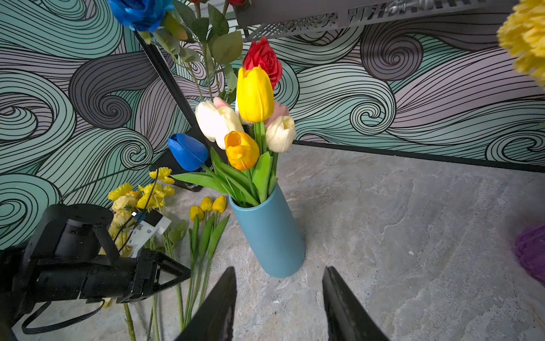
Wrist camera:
Measuring distance in pixels from the image's bottom edge, which of the yellow tulip near [254, 88] or the blue vase near [269, 228] is closer? -> the blue vase
Which of the yellow tulip near [254, 88] or the blue vase near [269, 228] leaves more empty space between itself and the bottom of the image? -> the yellow tulip
